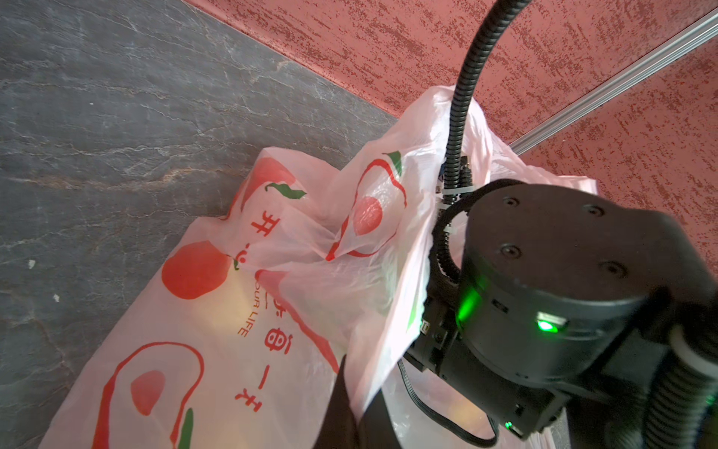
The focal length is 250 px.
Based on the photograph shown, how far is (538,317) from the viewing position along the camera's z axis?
0.283 ft

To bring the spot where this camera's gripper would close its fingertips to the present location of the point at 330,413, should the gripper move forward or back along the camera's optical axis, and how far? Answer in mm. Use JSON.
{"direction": "back", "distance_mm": 27}

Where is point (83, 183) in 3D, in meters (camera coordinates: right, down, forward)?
(-0.236, -0.032, 0.218)

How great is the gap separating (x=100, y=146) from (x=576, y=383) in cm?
38.1

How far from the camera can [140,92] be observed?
27.5cm

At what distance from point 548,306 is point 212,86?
40.5 centimetres

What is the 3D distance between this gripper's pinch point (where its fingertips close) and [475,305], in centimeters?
5.6

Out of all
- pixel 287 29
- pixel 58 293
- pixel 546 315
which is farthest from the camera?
pixel 287 29

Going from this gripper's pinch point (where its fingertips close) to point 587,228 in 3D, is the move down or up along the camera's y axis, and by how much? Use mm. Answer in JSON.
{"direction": "up", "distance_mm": 49}

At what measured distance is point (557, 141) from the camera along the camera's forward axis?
733mm

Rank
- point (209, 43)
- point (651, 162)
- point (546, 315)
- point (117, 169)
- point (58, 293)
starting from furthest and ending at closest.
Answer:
point (651, 162) → point (209, 43) → point (117, 169) → point (58, 293) → point (546, 315)

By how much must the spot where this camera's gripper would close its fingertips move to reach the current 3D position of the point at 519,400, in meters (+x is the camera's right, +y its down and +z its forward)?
(0.083, 0.033, 0.033)

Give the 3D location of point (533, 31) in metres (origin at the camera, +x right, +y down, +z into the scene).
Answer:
(0.347, -0.351, 0.494)

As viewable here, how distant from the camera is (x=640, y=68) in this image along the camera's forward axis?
59.7 centimetres

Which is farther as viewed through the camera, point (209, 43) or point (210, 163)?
point (209, 43)

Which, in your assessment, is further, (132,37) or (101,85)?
(132,37)

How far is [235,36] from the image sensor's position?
0.39m

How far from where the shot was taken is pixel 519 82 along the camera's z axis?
0.60 m

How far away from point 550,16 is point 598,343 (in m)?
0.62

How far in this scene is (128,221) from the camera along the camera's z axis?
22.6 cm

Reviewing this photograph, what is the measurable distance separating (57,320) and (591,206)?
1.072ft

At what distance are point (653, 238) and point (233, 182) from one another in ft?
1.08

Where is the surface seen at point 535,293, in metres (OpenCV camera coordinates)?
(0.057, 0.021, 0.081)

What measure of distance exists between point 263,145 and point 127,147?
14.1cm

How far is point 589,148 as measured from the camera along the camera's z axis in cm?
67.3

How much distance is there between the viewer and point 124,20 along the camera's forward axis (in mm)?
297

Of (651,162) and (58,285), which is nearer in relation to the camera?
(58,285)
